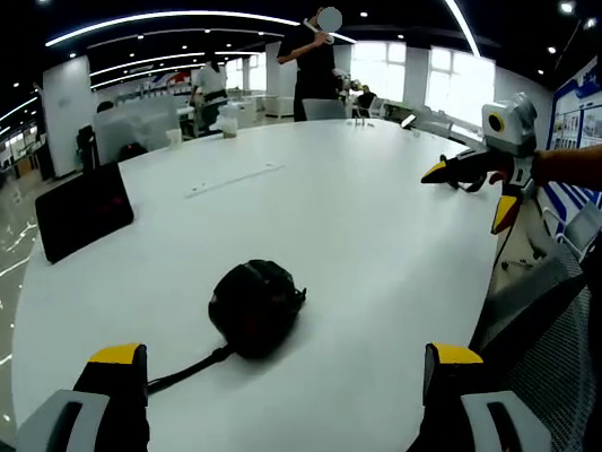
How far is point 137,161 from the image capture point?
0.81m

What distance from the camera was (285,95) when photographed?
547.9cm

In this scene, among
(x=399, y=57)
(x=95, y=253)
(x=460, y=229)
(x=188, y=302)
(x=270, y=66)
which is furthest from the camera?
(x=270, y=66)

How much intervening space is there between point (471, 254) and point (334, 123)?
4.294 feet

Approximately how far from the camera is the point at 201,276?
0.31 meters

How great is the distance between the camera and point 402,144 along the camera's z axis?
1125 millimetres

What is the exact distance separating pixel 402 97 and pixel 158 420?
20.581 ft

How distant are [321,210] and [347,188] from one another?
13.9 cm

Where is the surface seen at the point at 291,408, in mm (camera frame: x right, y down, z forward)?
(-7, 171, 176)

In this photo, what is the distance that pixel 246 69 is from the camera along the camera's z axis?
5727 millimetres

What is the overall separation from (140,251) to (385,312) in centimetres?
40.0

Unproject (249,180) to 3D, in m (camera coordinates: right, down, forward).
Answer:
(-0.133, -0.119, 0.598)

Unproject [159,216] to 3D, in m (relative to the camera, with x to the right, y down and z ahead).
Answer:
(-0.299, -0.024, 0.444)

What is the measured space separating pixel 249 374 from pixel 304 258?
0.19 metres

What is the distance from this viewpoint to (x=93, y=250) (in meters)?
0.34

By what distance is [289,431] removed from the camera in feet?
0.52

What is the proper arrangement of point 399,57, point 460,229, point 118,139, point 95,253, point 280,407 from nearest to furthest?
point 280,407, point 95,253, point 460,229, point 118,139, point 399,57

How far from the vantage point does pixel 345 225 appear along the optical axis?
17.10 inches

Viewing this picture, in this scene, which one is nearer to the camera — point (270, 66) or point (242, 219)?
point (242, 219)

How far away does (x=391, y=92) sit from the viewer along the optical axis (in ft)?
16.23

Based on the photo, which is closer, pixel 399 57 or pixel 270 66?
pixel 399 57

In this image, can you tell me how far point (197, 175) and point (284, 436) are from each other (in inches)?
25.54

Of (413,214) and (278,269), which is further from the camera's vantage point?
(413,214)
